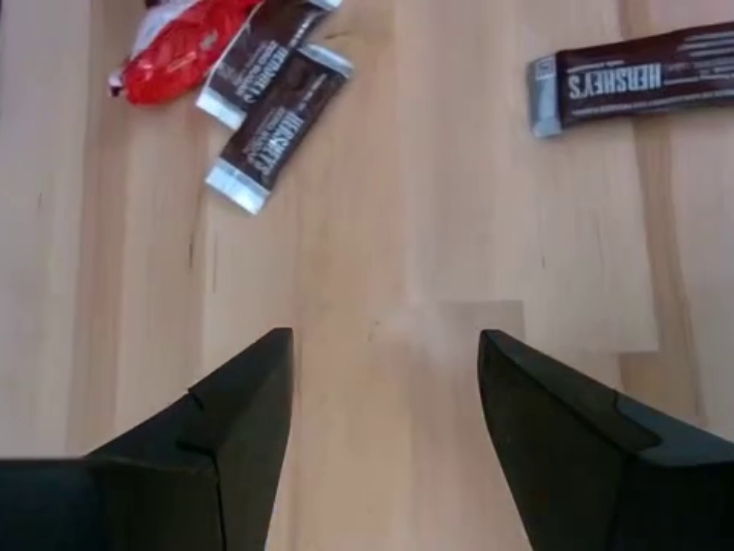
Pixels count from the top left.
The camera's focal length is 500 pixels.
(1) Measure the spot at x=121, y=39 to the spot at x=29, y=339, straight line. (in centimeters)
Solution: About 16 centimeters.
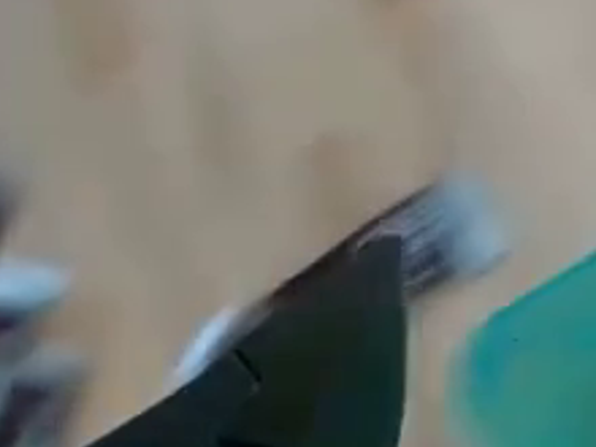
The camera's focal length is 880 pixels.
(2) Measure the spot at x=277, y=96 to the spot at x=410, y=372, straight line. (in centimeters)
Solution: About 12 centimeters.
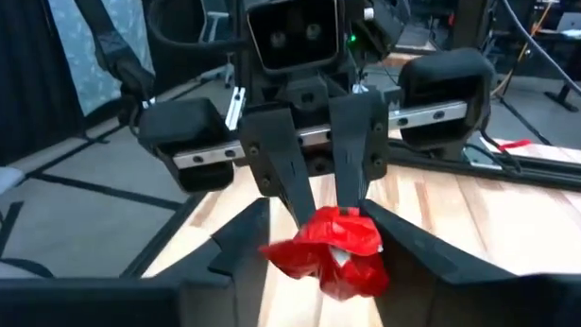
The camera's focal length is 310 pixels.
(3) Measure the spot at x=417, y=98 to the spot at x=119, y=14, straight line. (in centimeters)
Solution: About 292 centimeters.
